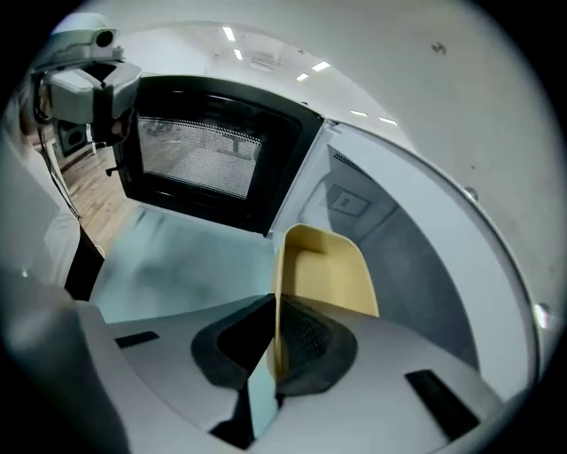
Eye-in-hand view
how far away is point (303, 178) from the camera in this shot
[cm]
19 cm

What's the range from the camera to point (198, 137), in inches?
6 in

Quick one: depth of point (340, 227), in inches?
12 in

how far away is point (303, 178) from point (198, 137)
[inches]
7 in

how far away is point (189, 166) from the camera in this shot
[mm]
196 mm

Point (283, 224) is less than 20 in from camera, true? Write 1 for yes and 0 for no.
1

